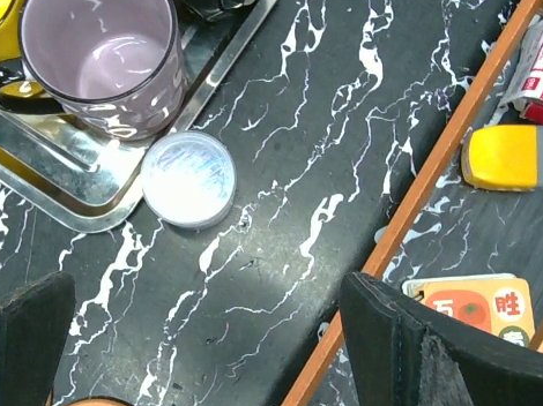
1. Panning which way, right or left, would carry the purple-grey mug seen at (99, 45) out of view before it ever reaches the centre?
right
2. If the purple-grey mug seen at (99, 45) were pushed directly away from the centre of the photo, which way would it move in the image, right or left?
left
